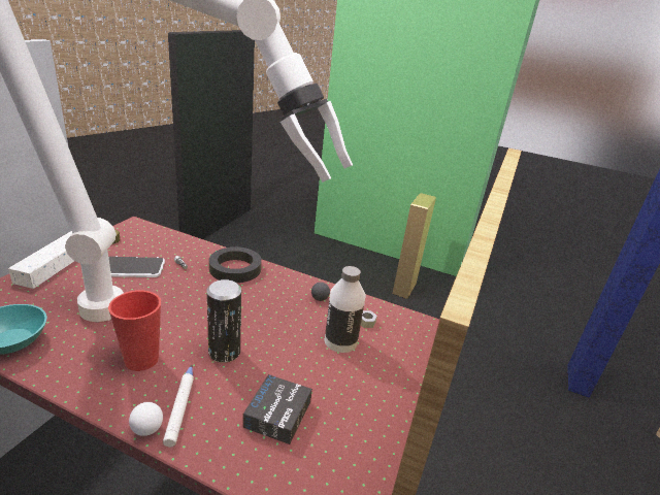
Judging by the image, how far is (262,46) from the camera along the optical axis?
2.219 feet

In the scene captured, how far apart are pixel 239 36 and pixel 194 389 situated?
6.536 ft

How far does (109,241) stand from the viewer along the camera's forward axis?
0.785m

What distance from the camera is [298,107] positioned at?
676 mm

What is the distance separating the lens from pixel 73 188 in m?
0.718

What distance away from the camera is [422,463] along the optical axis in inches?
15.53

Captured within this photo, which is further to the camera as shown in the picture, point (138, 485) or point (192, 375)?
point (138, 485)

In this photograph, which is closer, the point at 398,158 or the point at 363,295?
the point at 363,295

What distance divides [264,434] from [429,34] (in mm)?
1851

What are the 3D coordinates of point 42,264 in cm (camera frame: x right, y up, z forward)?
(-55.5, -3.3, 89.4)

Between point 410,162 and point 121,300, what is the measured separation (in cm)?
175.9

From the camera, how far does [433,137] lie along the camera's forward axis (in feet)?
7.061

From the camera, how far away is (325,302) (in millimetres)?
943

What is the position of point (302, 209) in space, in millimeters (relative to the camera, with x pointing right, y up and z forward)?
(-173, 238, 2921)

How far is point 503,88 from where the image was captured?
1.949 m

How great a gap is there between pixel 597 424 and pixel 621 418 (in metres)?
0.113

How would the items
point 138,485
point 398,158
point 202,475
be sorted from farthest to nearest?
1. point 398,158
2. point 138,485
3. point 202,475

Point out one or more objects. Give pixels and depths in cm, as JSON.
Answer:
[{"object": "box", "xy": [277, 408], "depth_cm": 65.7}, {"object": "marker", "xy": [178, 409], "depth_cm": 65.3}, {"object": "bottle", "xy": [344, 311], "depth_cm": 77.4}, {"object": "can", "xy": [224, 320], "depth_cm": 71.8}]
